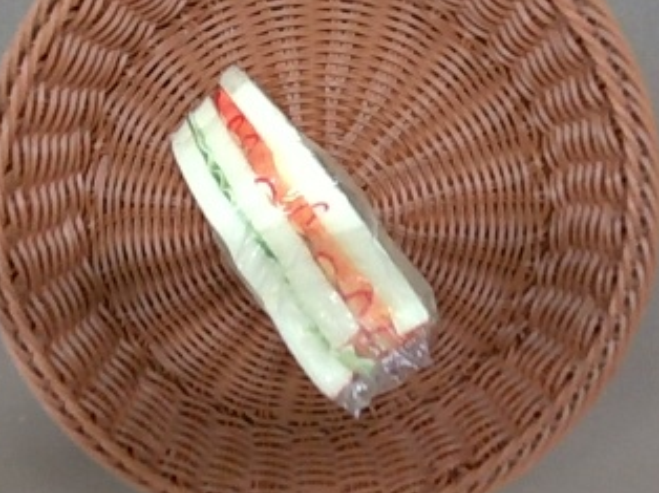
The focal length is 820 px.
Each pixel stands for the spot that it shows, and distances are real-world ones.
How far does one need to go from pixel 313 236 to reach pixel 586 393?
0.153 metres

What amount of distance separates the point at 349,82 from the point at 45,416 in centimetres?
23.1

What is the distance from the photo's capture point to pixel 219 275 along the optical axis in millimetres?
394

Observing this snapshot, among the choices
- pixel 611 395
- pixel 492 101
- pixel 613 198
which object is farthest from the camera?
pixel 611 395

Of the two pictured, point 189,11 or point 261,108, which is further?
point 189,11

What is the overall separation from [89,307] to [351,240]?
156 millimetres

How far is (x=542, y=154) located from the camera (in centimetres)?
38.9

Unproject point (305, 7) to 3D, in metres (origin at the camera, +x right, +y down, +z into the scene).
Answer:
(-0.011, -0.107, 0.376)

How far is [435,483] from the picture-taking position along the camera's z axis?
14.93 inches

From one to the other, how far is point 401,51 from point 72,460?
26.8 cm

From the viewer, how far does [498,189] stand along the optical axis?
0.389 meters

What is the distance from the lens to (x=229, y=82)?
352mm

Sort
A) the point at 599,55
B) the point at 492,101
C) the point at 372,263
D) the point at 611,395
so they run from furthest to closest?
the point at 611,395 > the point at 492,101 > the point at 599,55 > the point at 372,263

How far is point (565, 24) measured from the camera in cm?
33.9

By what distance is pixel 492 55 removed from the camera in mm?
381

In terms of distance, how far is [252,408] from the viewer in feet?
1.336

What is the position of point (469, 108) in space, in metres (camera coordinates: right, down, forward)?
(0.064, -0.063, 0.382)

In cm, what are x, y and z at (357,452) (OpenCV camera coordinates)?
(1.4, 10.3, 40.1)

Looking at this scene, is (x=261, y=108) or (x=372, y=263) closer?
(x=372, y=263)

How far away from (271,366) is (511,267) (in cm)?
12.6

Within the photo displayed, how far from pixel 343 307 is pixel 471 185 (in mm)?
130

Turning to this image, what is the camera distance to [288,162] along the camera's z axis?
0.318 metres

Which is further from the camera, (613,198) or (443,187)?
(443,187)
